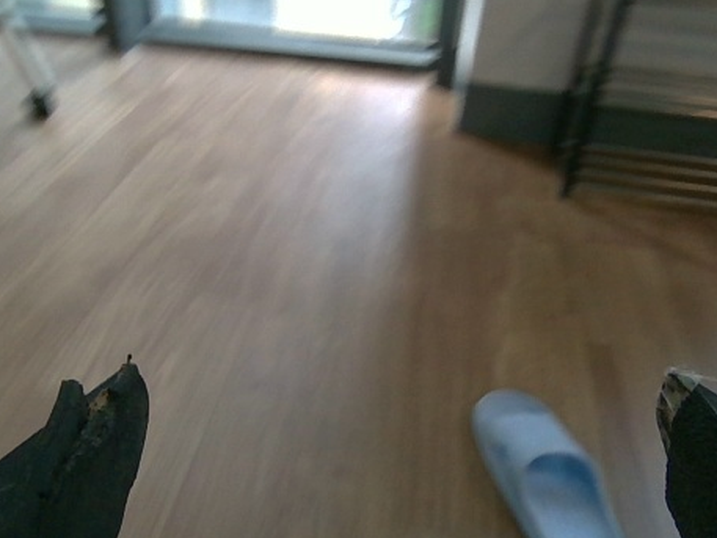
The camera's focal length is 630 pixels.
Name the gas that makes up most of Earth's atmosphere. Nitrogen
How far from the camera would you say the slide located at [559, 499] is? (in millimetres) 595 mm
Which object lies further away from the lens, the spot at [669, 350] or the spot at [281, 110]? The spot at [281, 110]
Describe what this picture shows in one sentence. A blurry view from a gripper shows a light blue slipper on a wood-look floor, with a dark metal rack by the wall and a bright window at the back.
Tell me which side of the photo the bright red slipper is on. The slipper is on the right side, but it's light blue, not red.
